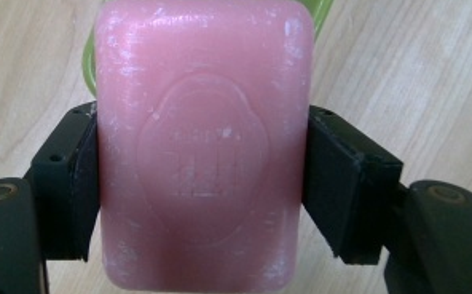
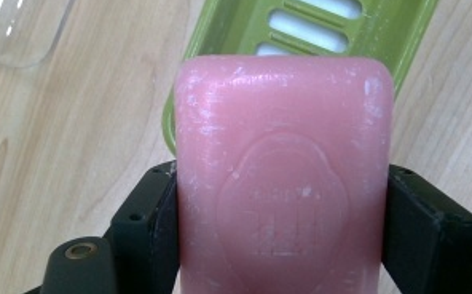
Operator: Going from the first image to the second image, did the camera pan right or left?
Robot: Left.
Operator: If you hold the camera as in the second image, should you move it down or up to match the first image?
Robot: Down.
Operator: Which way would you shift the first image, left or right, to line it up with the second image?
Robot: Right.
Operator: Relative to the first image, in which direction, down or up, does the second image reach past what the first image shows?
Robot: Up.
